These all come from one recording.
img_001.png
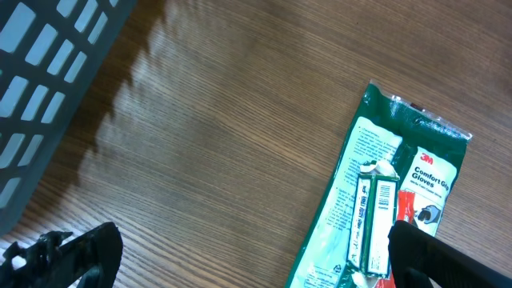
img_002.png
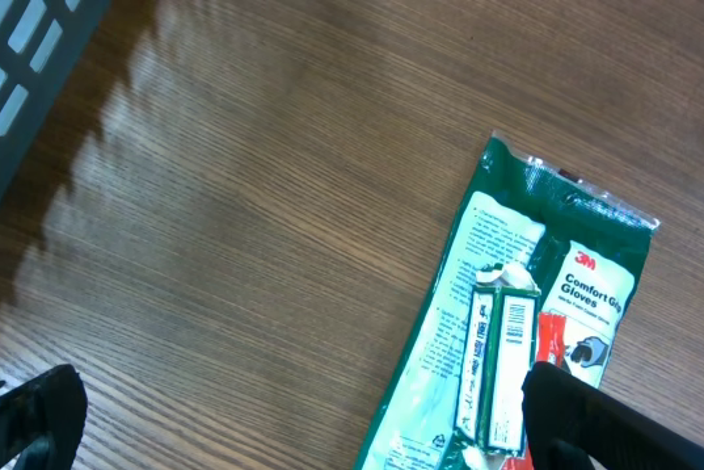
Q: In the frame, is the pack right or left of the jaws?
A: right
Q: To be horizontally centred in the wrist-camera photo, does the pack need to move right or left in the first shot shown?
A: left
